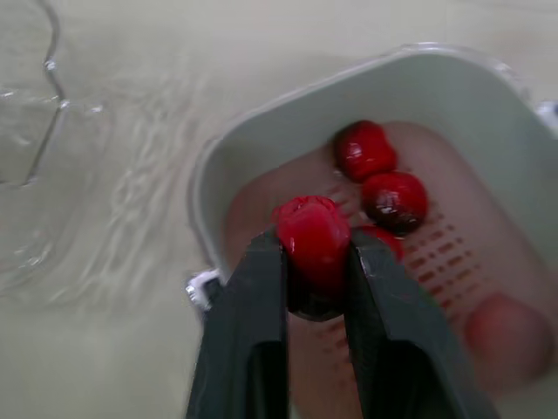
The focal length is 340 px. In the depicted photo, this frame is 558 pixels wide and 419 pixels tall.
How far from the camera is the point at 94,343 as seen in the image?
0.17 metres

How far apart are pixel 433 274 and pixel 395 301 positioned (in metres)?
0.11

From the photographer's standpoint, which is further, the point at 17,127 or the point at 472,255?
the point at 17,127

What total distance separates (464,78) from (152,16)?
0.726 feet

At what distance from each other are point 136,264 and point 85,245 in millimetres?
32

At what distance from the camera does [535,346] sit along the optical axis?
14.5 cm

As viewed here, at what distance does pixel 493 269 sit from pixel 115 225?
7.80 inches

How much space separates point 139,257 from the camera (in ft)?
0.62

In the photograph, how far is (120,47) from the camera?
9.45 inches

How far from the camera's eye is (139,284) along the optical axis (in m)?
0.18

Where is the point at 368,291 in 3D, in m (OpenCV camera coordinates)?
(0.018, 0.016, 0.067)

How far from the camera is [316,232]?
7.9 cm

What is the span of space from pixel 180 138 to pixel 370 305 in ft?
0.59

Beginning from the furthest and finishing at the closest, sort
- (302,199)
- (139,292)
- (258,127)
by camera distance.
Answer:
(139,292)
(258,127)
(302,199)

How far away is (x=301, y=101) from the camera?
0.443 feet

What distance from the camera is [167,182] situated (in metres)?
0.20

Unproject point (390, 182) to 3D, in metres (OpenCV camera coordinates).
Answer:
(0.052, -0.013, 0.158)

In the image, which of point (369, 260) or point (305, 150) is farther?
point (305, 150)

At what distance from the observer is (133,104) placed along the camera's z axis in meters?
0.22

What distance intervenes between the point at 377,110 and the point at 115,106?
166 millimetres

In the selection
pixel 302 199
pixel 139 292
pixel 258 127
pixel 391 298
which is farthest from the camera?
pixel 139 292

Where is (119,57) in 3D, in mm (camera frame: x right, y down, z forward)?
(-110, -106, 237)

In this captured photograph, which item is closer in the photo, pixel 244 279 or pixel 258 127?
pixel 244 279
